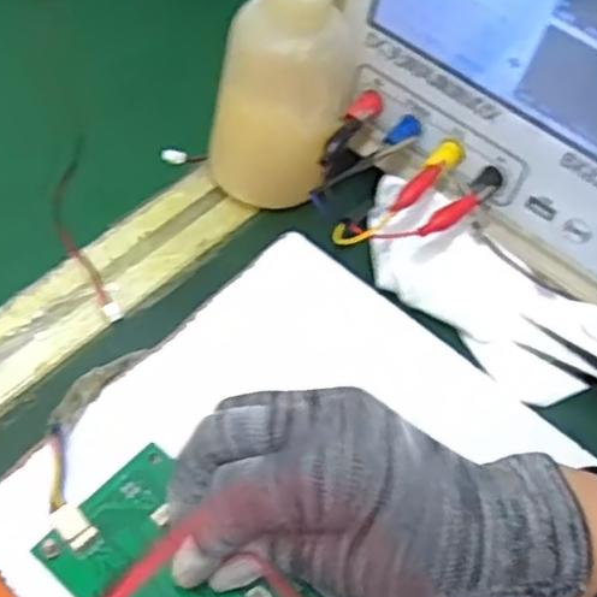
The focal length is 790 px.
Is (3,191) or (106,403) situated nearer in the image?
(106,403)

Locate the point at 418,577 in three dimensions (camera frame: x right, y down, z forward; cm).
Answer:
(4.0, 9.3, 25.9)

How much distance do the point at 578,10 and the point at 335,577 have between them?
0.248m

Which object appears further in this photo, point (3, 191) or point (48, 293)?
point (3, 191)

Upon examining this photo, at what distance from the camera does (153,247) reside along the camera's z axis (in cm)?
40.5

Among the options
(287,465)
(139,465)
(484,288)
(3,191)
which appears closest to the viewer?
(287,465)

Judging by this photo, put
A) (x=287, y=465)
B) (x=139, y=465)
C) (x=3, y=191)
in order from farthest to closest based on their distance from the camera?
(x=3, y=191), (x=139, y=465), (x=287, y=465)

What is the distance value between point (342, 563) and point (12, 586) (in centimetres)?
12.4

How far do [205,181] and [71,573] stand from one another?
227 mm

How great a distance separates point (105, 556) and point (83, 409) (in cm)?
6.3

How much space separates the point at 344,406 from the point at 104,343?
14.5 centimetres

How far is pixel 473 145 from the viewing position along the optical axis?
1.341 feet

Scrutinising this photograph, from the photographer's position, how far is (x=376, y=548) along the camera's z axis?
0.835 feet

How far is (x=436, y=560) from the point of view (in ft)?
0.846

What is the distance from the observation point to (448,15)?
1.255 feet

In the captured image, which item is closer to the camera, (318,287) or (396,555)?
(396,555)

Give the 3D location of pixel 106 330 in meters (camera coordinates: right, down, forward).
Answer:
(-0.091, 0.016, 0.370)

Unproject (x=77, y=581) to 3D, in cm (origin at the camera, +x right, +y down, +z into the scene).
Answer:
(-8.3, 10.6, 28.2)

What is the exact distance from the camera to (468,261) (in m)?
0.407

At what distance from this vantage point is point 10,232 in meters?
0.550

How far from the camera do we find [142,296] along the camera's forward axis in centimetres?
38.4

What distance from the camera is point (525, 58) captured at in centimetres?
37.1

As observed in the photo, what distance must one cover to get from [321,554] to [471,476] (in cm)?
6.1
